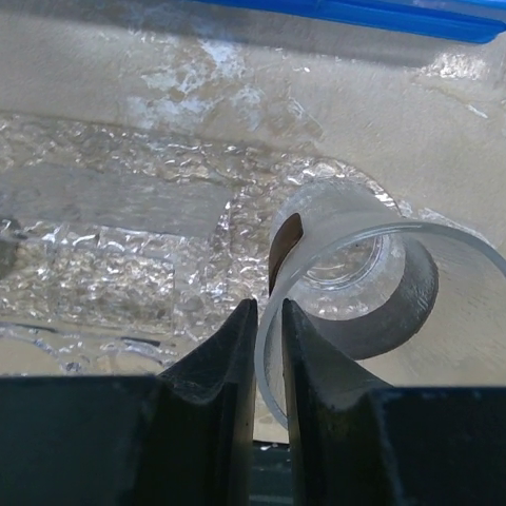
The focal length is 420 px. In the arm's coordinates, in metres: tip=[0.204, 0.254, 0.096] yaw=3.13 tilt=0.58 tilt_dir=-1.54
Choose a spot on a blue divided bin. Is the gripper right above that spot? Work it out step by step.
Blue divided bin: pixel (459, 20)
Spot straight below the gripper: (276, 246)
Error right in the picture ≈ 0.078 m
Error up in the picture ≈ 0.107 m
Picture right, in the arm's axes = (cos(yaw), sin(yaw)) = (cos(3.13), sin(3.13)) = (-1.000, 0.012)
Picture up, in the arm's axes = (-sin(yaw), cos(yaw)) = (-0.012, -1.000)
Move = error right * picture right + error up * picture up = 0.078 * (-1.000, 0.012) + 0.107 * (-0.012, -1.000) = (-0.079, -0.106) m
New position = tip + move = (0.204, 0.254) + (-0.079, -0.106) = (0.125, 0.148) m
Length of the move = sqrt((-0.079)^2 + (-0.106)^2) = 0.132 m
Lined up (within 0.02 m)? 0.132 >= 0.02, so no
